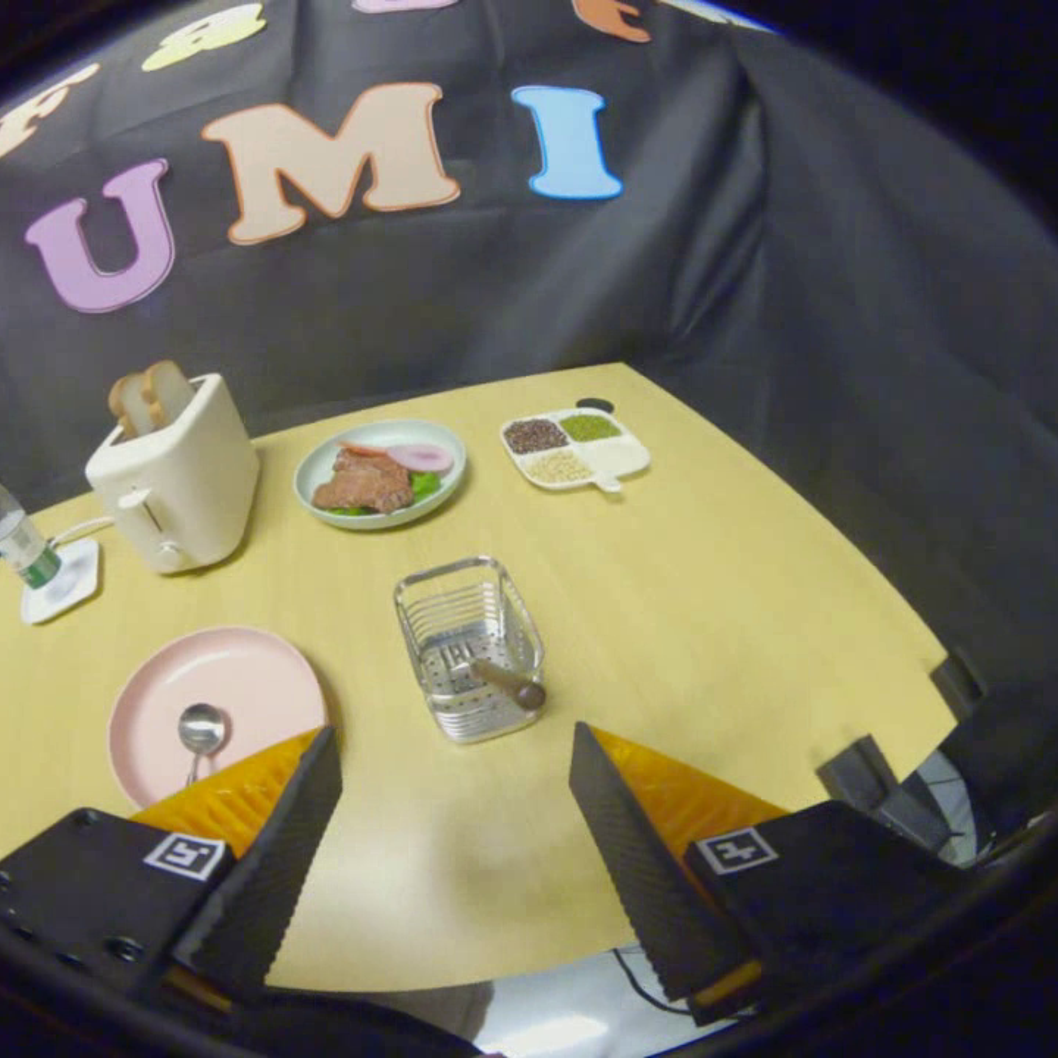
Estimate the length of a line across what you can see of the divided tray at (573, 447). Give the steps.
True span ≈ 17.5 cm
Opposite edges: (506, 445), (650, 455)
Span in pixels = √((650 − 506)² + (455 − 445)²) = 144 px
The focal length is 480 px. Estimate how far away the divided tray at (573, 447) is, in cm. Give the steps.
Depth = focal length × true span ÷ span in pixels = 480 × 17.5 ÷ 144 = 58.3 cm
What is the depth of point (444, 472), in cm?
54.5
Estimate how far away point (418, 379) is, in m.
0.77
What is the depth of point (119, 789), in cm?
28.0
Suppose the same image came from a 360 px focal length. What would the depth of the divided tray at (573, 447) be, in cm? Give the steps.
Depth = focal length × true span ÷ span in pixels = 360 × 17.5 ÷ 144 = 43.8 cm
